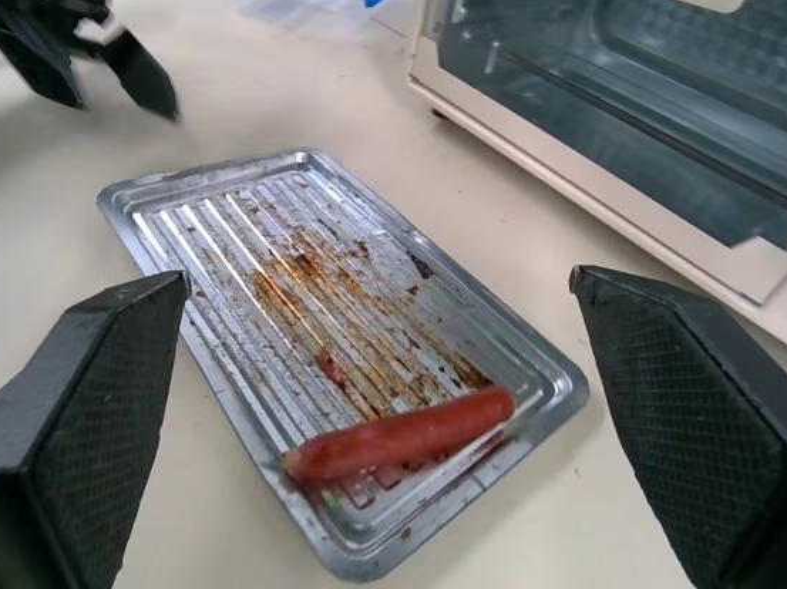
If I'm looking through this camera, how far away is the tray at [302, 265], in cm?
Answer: Roughly 31.1 cm.
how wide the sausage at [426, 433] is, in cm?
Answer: I'd say 1.7 cm.
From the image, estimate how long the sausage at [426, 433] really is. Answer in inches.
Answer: Probably 3.8 in.
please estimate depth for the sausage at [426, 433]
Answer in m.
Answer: About 0.211 m.
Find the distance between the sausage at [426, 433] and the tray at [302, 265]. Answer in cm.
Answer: About 13.0 cm apart.
